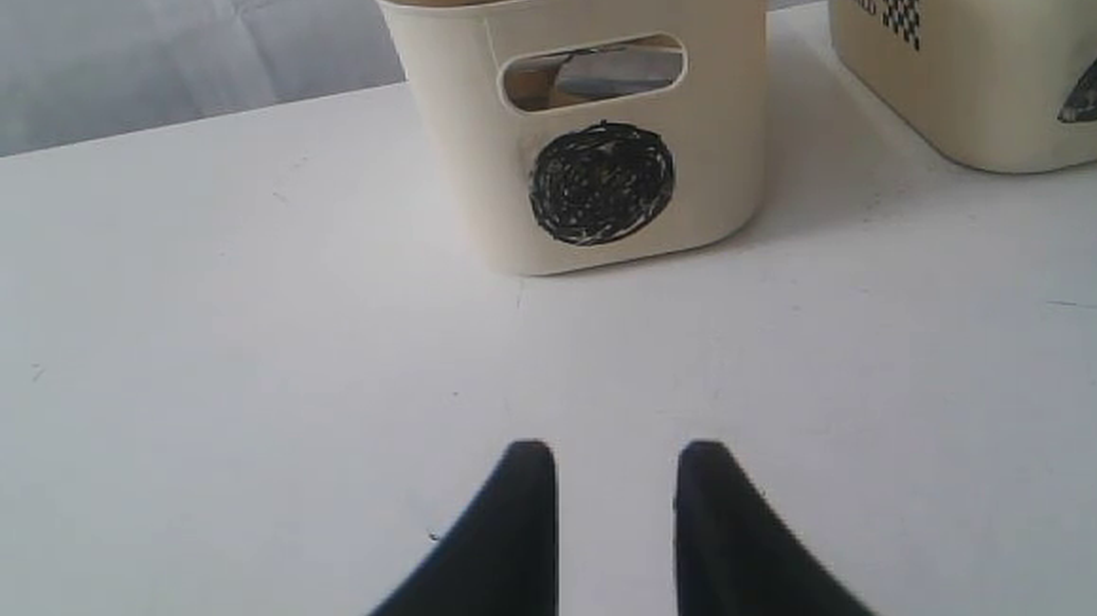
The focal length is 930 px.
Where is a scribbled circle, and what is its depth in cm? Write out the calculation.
Position in the image: (603, 177)
Edges: (531, 183), (673, 183)
Apparent size = 673 − 531 = 142 px
Actual size ≈ 7.1 cm
Depth = focal length × actual size / apparent size = 930 × 7.1 / 142 = 46.5 cm
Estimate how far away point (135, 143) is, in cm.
71.1
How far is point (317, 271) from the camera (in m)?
0.53
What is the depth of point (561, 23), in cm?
41.2
